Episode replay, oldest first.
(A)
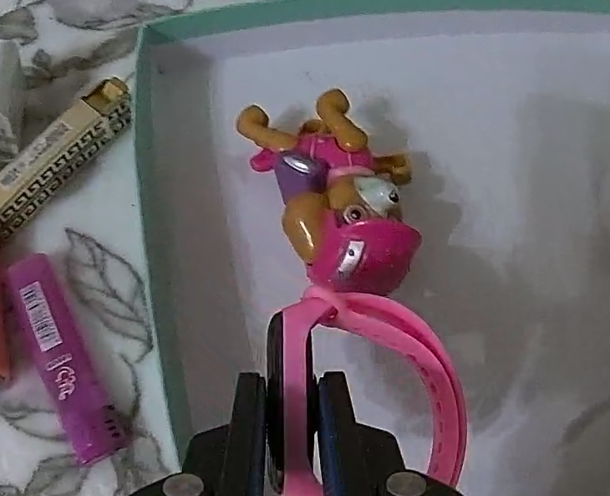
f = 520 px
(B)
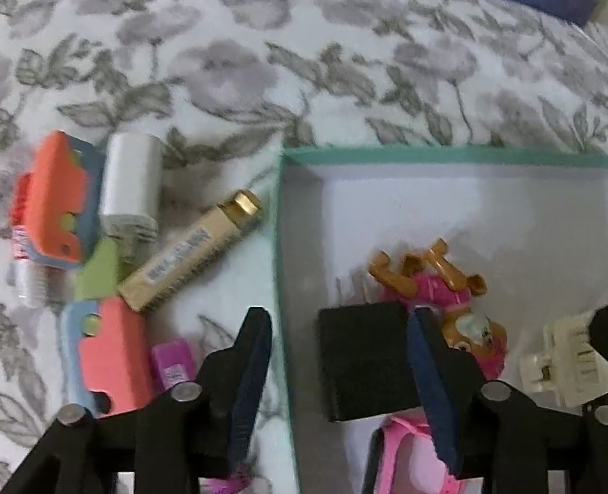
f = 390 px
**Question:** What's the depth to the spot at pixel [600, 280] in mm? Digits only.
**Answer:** 217

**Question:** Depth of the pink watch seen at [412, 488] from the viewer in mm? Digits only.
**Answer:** 172

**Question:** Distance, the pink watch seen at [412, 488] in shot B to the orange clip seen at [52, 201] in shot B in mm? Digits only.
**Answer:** 237

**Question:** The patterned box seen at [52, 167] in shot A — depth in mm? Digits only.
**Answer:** 187

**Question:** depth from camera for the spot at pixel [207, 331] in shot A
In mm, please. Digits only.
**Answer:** 177

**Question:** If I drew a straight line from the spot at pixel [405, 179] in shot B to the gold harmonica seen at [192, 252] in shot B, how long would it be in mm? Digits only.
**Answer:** 127

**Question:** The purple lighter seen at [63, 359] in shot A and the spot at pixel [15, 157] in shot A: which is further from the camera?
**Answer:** spot at pixel [15, 157] in shot A

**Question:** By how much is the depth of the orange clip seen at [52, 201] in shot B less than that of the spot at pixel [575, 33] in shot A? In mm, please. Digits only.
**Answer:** 79

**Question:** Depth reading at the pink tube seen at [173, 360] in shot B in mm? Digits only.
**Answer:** 176

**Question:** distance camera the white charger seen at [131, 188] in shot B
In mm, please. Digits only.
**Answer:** 168

